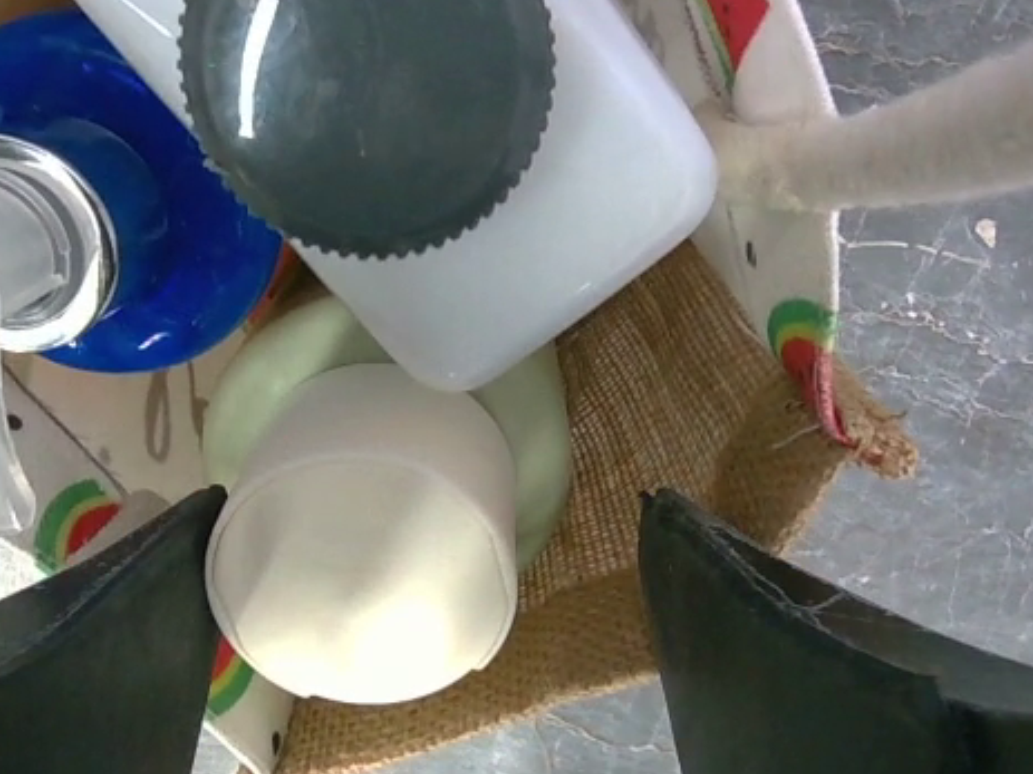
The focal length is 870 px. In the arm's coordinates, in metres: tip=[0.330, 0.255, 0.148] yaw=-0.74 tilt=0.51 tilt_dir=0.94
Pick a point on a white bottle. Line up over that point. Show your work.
White bottle: at (556, 172)
Spot straight below the gripper: (432, 518)
Offset right in the picture: about 0.016 m
Offset up in the picture: about 0.062 m
Picture right, in the arm's axes = (cos(yaw), sin(yaw)) = (cos(-0.74), sin(-0.74)) = (0.738, -0.674)
Picture up, in the arm's axes = (-sin(yaw), cos(yaw)) = (0.674, 0.738)
Move = offset right * picture right + offset up * picture up = 0.016 * (0.738, -0.674) + 0.062 * (0.674, 0.738) = (0.054, 0.035) m
Goal = tip + move = (0.330, 0.255) + (0.054, 0.035) = (0.384, 0.290) m
Length of the move = sqrt(0.054^2 + 0.035^2) = 0.064 m
Lined up before the move (within 0.02 m)? 0.064 >= 0.02, so no
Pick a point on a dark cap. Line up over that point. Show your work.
Dark cap: at (367, 36)
Spot straight below the gripper: (432, 518)
Offset right in the picture: about -0.003 m
Offset up in the picture: about 0.074 m
Picture right, in the arm's axes = (cos(yaw), sin(yaw)) = (cos(-0.74), sin(-0.74)) = (0.738, -0.674)
Picture up, in the arm's axes = (-sin(yaw), cos(yaw)) = (0.674, 0.738)
Move = offset right * picture right + offset up * picture up = -0.003 * (0.738, -0.674) + 0.074 * (0.674, 0.738) = (0.048, 0.057) m
Goal = tip + move = (0.330, 0.255) + (0.048, 0.057) = (0.378, 0.312) m
Length of the move = sqrt(0.048^2 + 0.057^2) = 0.075 m
Lined up before the move (within 0.02 m)? 0.075 >= 0.02, so no
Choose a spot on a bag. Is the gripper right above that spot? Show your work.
Bag: at (708, 384)
Spot straight below the gripper: (432, 518)
Offset right in the picture: about 0.048 m
Offset up in the picture: about 0.019 m
Picture right, in the arm's axes = (cos(yaw), sin(yaw)) = (cos(-0.74), sin(-0.74)) = (0.738, -0.674)
Picture up, in the arm's axes = (-sin(yaw), cos(yaw)) = (0.674, 0.738)
Move = offset right * picture right + offset up * picture up = 0.048 * (0.738, -0.674) + 0.019 * (0.674, 0.738) = (0.048, -0.018) m
Goal = tip + move = (0.330, 0.255) + (0.048, -0.018) = (0.378, 0.237) m
Length of the move = sqrt(0.048^2 + (-0.018)^2) = 0.051 m
Lined up (within 0.02 m)? 0.051 >= 0.02, so no
